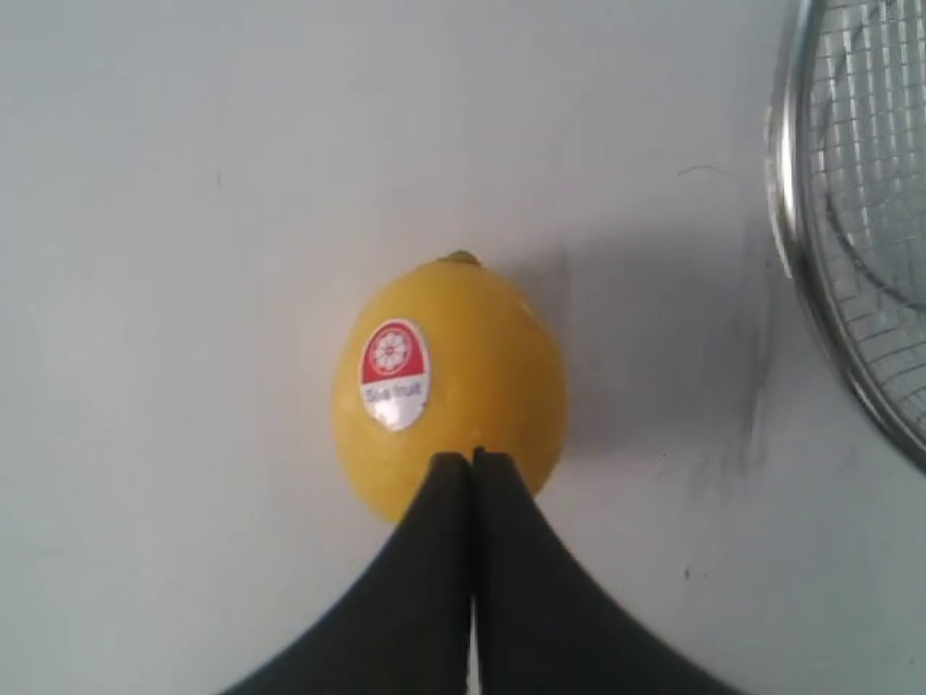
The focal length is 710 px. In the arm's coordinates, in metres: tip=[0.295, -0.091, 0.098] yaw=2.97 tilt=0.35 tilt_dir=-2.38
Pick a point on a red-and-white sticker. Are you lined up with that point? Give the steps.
Red-and-white sticker: pixel (394, 374)
Going straight down, the gripper lands at: (438, 457)
Gap right in the picture ≈ -0.008 m
Gap up in the picture ≈ 0.017 m
Picture right, in the arm's axes = (cos(yaw), sin(yaw)) = (cos(2.97), sin(2.97)) = (-0.985, 0.171)
Picture up, in the arm's axes = (-sin(yaw), cos(yaw)) = (-0.171, -0.985)
Move = gap right × picture right + gap up × picture up = -0.008 × (-0.985, 0.171) + 0.017 × (-0.171, -0.985) = (0.005, -0.018) m
Goal = tip + move = (0.295, -0.091) + (0.005, -0.018) = (0.300, -0.109) m
Distance to move = √(0.005² + (-0.018)²) = 0.019 m
Lined up (within 0.02 m)? 0.019 < 0.02, so yes
